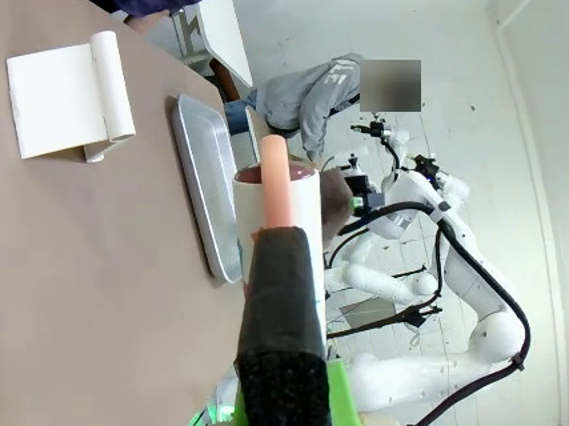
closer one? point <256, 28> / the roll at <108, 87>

roll at <108, 87>

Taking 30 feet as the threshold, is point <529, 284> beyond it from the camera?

no

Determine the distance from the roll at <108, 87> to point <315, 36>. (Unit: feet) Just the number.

12.7

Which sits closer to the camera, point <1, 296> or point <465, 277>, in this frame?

point <1, 296>

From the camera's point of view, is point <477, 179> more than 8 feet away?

yes

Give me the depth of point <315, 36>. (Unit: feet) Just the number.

13.2

